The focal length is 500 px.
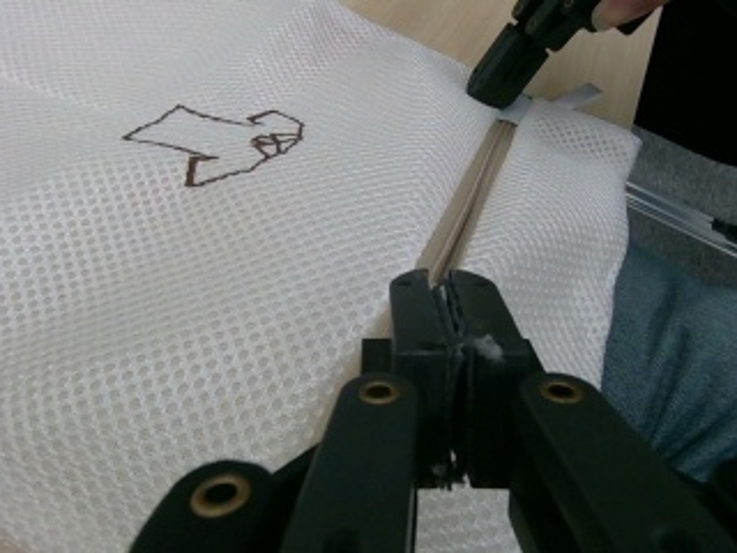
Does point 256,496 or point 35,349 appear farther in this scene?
point 35,349

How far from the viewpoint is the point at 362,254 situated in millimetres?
195

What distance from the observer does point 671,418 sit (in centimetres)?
26.1

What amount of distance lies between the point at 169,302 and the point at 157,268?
1.9 cm

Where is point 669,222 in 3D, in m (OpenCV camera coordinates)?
(0.784, -0.141, 1.252)

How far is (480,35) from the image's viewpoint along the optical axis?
32.0 cm

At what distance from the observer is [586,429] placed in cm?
6.1

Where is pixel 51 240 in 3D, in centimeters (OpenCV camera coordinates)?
(-11.5, -1.3, 18.9)

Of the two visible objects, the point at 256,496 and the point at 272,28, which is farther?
the point at 272,28

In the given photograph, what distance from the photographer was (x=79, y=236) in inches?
7.57

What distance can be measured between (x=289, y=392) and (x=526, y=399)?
0.105m

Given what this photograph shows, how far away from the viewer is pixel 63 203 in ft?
0.648

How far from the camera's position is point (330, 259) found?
0.193 metres

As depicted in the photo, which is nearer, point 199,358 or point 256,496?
point 256,496

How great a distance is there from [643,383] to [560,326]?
4.64 inches

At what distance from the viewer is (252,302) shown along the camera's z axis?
0.179 m

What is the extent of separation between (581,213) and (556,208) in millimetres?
13
